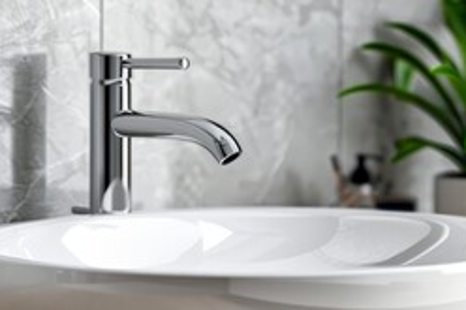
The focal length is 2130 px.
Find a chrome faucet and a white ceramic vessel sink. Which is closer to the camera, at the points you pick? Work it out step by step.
Chrome faucet: at (134, 124), depth ~ 168.5 cm
White ceramic vessel sink: at (252, 305), depth ~ 140.0 cm
Comparison: 140.0 < 168.5
Closer to the camera: white ceramic vessel sink
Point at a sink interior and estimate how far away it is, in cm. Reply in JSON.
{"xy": [254, 241], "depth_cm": 175.5}
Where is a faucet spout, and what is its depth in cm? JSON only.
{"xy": [181, 132], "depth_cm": 165.0}
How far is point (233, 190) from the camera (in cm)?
189.5
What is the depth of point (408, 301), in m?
1.428
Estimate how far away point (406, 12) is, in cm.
203.4
